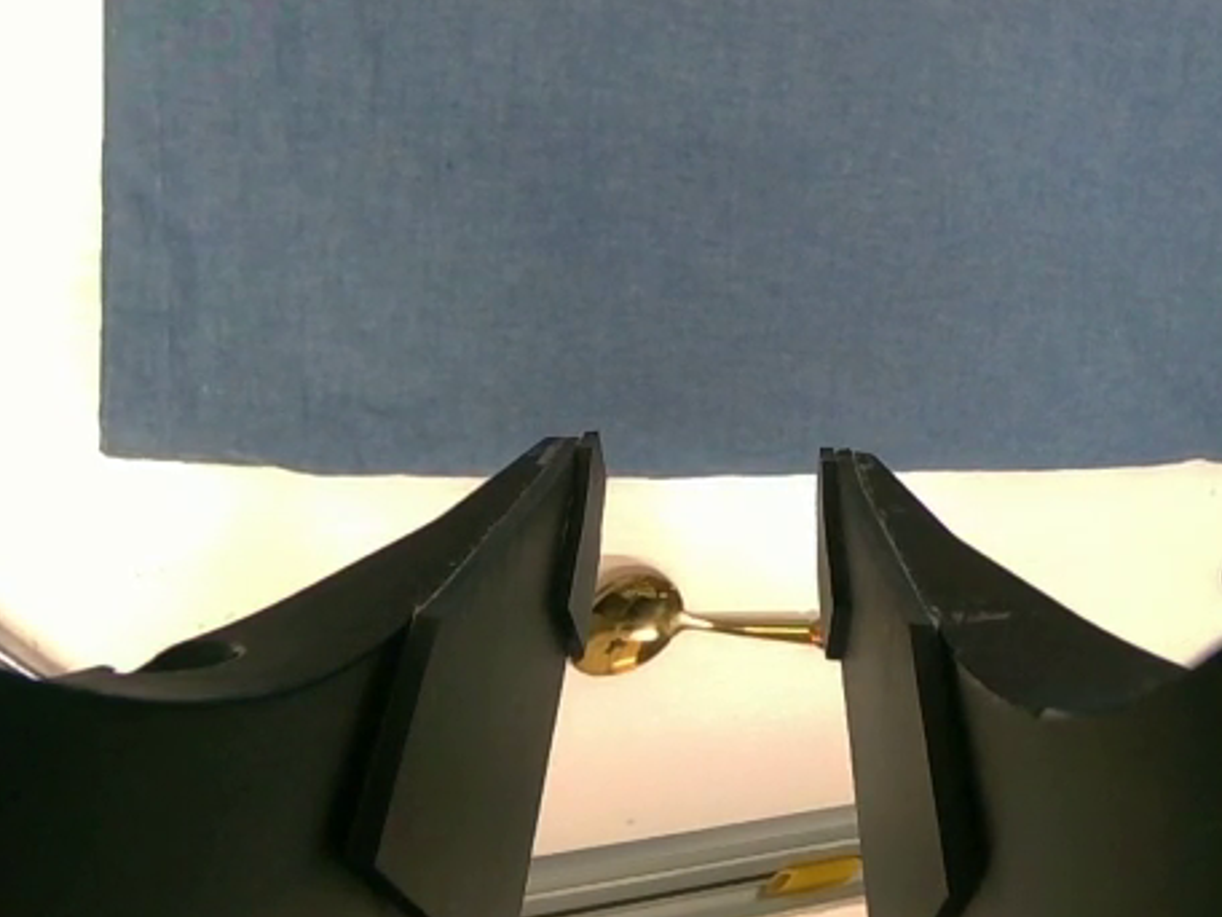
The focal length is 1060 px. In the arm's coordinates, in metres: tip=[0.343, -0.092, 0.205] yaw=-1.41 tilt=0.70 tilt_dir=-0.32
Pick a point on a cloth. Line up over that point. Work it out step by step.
Cloth: at (724, 84)
Going straight down, the gripper lands at: (501, 248)
Offset right in the picture ≈ 0.071 m
Offset up in the picture ≈ 0.048 m
Picture right, in the arm's axes = (cos(yaw), sin(yaw)) = (cos(-1.41), sin(-1.41)) = (0.160, -0.987)
Picture up, in the arm's axes = (-sin(yaw), cos(yaw)) = (0.987, 0.160)
Move = offset right · picture right + offset up · picture up = 0.071 · (0.160, -0.987) + 0.048 · (0.987, 0.160) = (0.059, -0.062) m
Target = tip + move = (0.343, -0.092) + (0.059, -0.062) = (0.402, -0.154) m
Distance to move = √(0.059² + (-0.062)²) = 0.086 m
Already lined up (within 0.02 m)? 0.086 ≥ 0.02, so no
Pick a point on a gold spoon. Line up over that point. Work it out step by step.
Gold spoon: at (641, 615)
Going straight down, the gripper lands at: (501, 248)
Offset right in the picture ≈ 0.041 m
Offset up in the picture ≈ -0.130 m
Picture right, in the arm's axes = (cos(yaw), sin(yaw)) = (cos(-1.41), sin(-1.41)) = (0.160, -0.987)
Picture up, in the arm's axes = (-sin(yaw), cos(yaw)) = (0.987, 0.160)
Move = offset right · picture right + offset up · picture up = 0.041 · (0.160, -0.987) + (-0.130) · (0.987, 0.160) = (-0.122, -0.061) m
Target = tip + move = (0.343, -0.092) + (-0.122, -0.061) = (0.221, -0.153) m
Distance to move = √((-0.122)² + (-0.061)²) = 0.136 m
Already lined up (within 0.02 m)? 0.136 ≥ 0.02, so no
